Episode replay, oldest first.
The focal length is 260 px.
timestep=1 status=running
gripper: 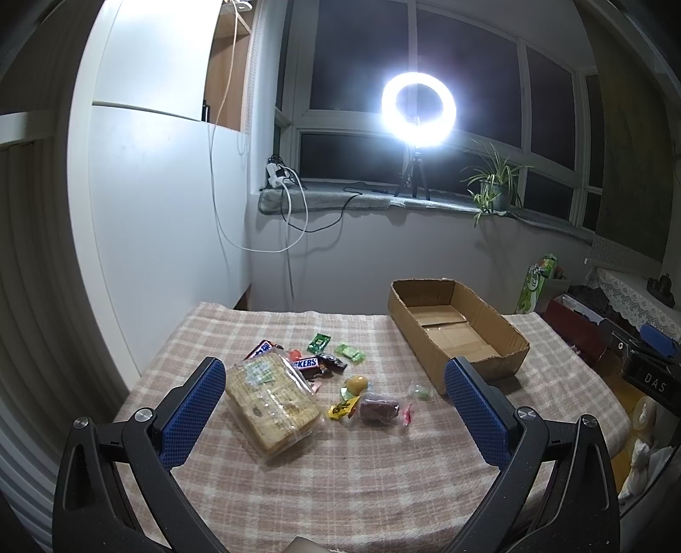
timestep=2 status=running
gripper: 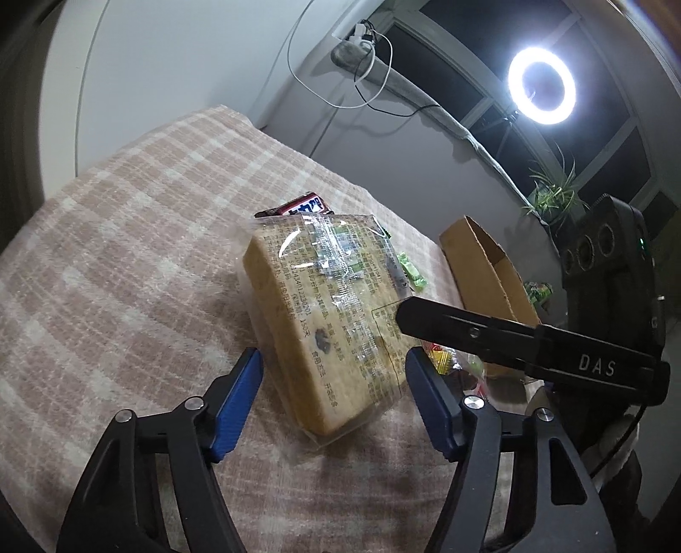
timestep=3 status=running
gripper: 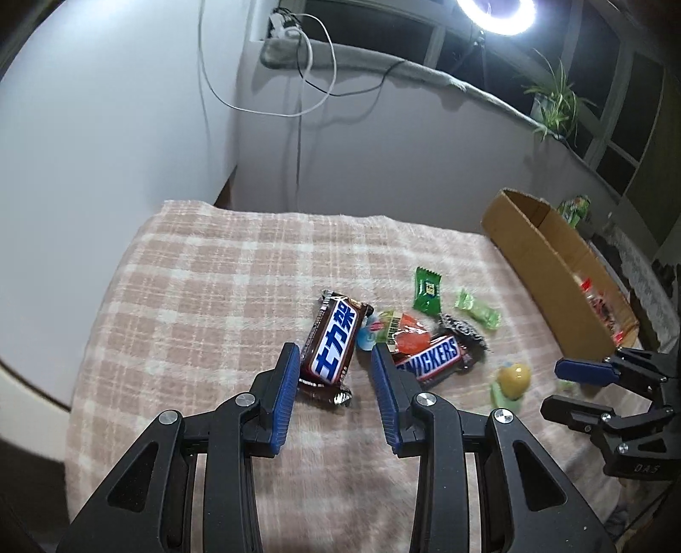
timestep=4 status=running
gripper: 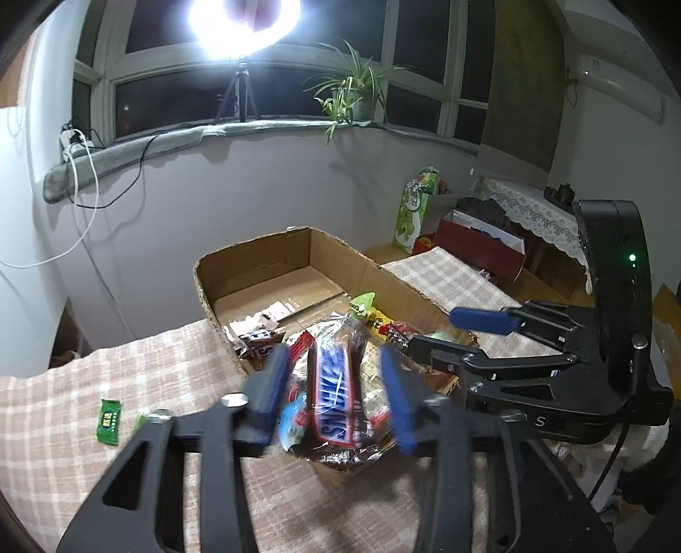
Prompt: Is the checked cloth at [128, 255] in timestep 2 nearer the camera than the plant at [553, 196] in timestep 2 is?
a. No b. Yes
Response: b

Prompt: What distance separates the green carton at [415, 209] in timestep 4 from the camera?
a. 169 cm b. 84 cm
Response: b

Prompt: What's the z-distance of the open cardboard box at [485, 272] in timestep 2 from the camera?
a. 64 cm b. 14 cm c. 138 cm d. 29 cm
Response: d

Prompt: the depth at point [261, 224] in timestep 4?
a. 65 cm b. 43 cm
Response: a

